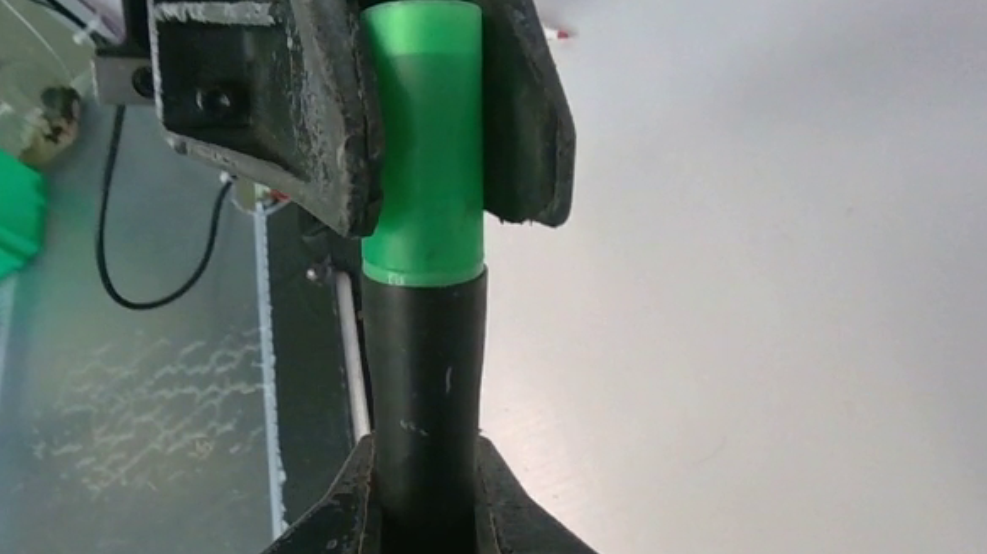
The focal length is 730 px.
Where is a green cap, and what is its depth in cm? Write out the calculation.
Position in the image: (425, 31)
Endpoints: (423, 0), (423, 286)
Apparent size = 286 - 0 = 286 px
Real size ≈ 3.3 cm
Distance = focal length × real size / apparent size = 730 × 3.3 / 286 = 8.4 cm
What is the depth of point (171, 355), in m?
0.575
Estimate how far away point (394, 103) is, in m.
0.086
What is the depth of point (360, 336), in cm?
48.6
